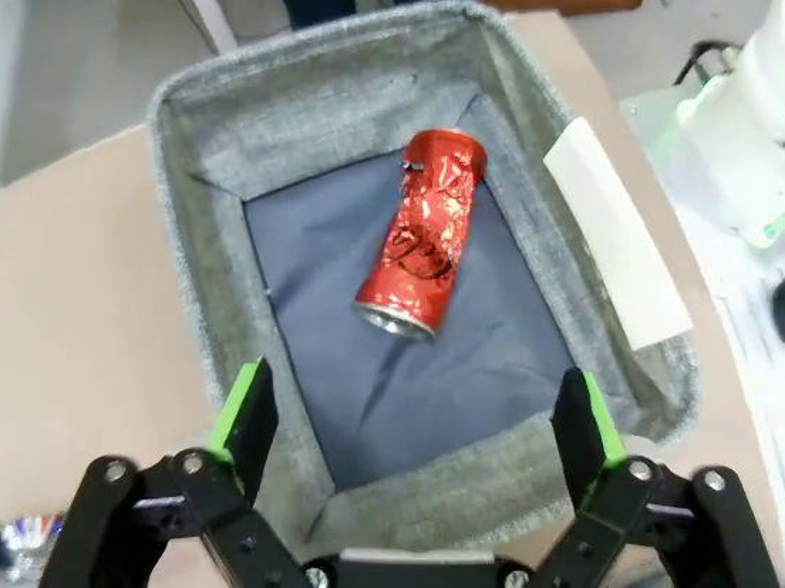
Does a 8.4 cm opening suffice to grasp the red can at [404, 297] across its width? Yep
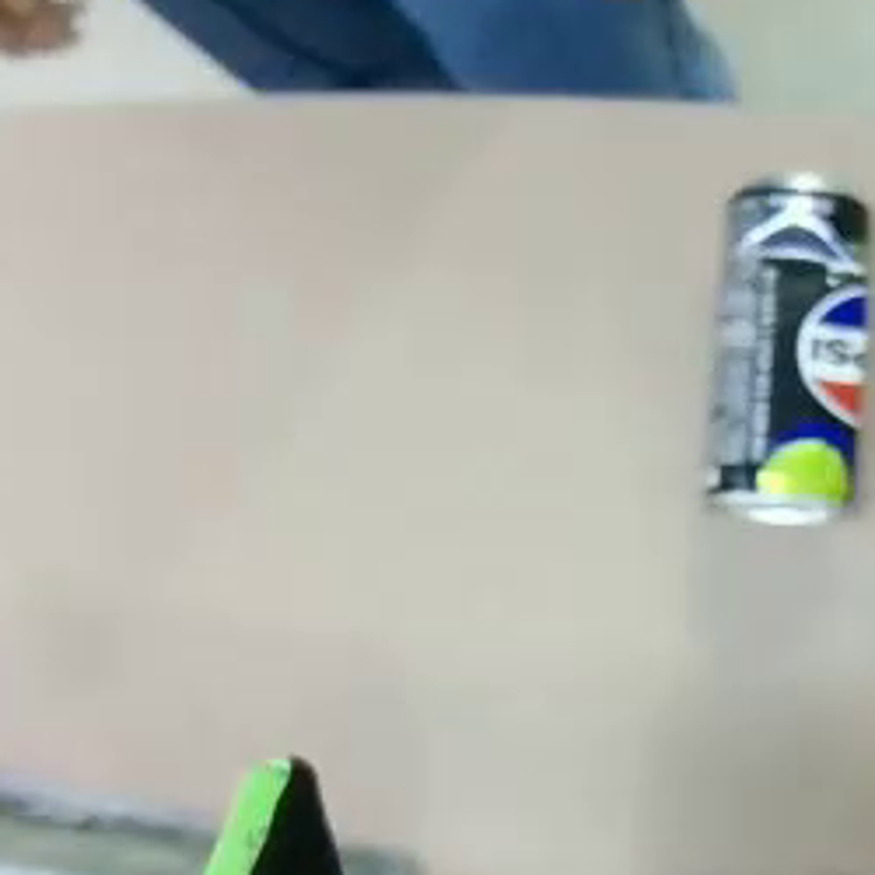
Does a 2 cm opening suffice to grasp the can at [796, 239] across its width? Nope
